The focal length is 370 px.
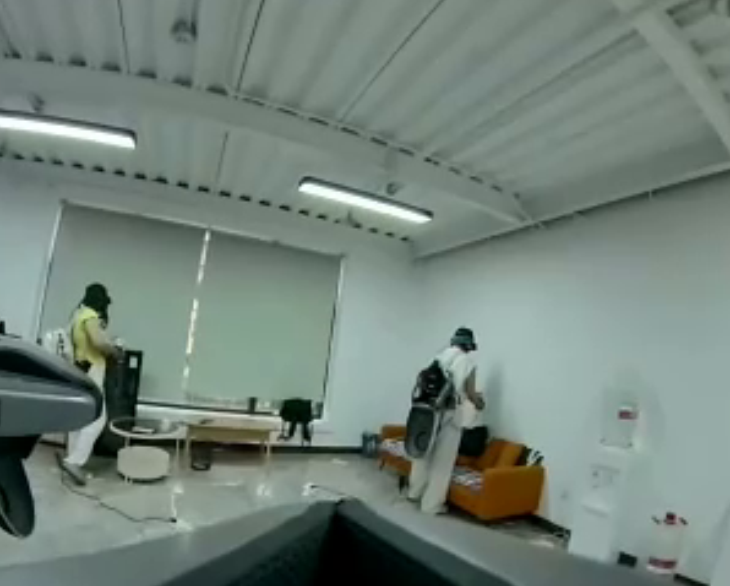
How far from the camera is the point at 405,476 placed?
3938 mm

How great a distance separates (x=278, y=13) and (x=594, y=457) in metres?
3.51

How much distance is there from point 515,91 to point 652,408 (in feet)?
8.05

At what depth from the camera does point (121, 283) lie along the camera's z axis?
3970 mm

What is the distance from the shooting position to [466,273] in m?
4.64

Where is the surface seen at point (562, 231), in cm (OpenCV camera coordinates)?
(195.3, -61.7, 346.8)

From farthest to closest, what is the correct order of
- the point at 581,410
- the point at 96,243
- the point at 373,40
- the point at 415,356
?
the point at 415,356
the point at 96,243
the point at 581,410
the point at 373,40

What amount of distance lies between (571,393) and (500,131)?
228.7 cm

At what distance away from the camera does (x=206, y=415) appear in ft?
13.72

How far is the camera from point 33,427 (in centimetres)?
17.6

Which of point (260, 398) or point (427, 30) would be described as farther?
point (260, 398)

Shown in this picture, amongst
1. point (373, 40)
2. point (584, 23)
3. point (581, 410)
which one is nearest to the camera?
point (584, 23)

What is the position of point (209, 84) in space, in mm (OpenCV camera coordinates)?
(-1070, -1483, 2307)

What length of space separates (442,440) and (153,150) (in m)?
3.95

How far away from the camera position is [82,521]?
1846mm

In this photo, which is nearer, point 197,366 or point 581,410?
point 581,410

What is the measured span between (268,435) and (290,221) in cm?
271.3

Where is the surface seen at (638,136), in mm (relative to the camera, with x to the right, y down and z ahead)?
(1989, -1150, 2298)

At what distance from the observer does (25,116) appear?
196.8cm

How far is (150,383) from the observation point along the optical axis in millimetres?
4042

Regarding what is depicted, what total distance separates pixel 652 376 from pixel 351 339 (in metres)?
3.57

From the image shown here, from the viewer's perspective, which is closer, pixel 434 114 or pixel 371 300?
pixel 434 114

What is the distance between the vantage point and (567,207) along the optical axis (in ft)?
10.51
